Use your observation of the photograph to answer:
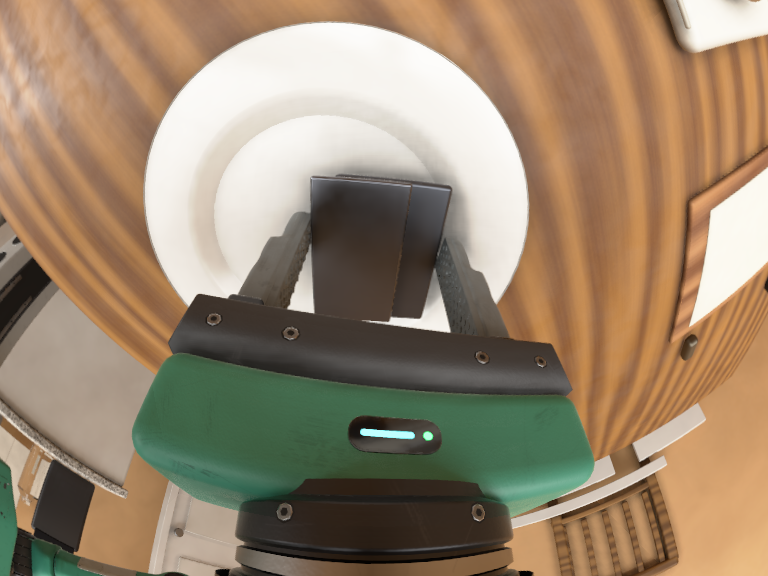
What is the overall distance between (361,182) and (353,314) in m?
0.083

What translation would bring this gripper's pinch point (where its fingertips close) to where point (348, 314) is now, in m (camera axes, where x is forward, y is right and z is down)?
(0.022, -0.018, 0.042)

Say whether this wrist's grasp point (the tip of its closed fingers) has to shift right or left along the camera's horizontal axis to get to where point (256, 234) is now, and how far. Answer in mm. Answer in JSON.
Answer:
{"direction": "left", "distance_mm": 75}

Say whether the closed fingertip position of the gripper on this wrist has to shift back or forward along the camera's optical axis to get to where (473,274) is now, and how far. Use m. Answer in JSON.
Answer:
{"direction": "back", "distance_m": 0.028}

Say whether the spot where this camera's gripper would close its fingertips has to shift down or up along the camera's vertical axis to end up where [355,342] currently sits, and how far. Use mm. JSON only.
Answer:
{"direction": "down", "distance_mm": 39}

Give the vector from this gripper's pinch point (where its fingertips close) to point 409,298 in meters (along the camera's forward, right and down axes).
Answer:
(0.020, 0.019, 0.032)

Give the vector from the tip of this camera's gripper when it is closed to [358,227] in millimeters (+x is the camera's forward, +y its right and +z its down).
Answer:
(-15, -9, -4)

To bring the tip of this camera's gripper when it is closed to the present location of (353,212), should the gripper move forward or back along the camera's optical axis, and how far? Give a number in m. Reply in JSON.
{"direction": "back", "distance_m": 0.020}

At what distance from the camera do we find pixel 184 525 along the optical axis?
3.582 feet

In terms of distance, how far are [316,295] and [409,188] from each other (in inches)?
3.24

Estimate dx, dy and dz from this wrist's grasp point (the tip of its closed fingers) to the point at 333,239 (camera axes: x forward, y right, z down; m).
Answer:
(-0.011, -0.022, 0.001)

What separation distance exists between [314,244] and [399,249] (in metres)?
0.044

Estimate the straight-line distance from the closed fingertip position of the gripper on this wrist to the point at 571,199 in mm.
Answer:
130

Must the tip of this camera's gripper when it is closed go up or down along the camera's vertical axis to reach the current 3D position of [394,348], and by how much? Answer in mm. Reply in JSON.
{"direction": "down", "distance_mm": 41}

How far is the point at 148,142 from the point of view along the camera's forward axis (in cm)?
13.5

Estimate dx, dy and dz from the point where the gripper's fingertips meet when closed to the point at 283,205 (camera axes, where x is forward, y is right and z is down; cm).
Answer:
(0.2, -5.4, -2.2)

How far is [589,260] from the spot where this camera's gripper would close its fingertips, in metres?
0.165

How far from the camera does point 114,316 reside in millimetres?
229

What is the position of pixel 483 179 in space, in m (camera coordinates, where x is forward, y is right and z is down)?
(0.145, 0.052, -0.056)

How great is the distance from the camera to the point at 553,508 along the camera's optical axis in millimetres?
917
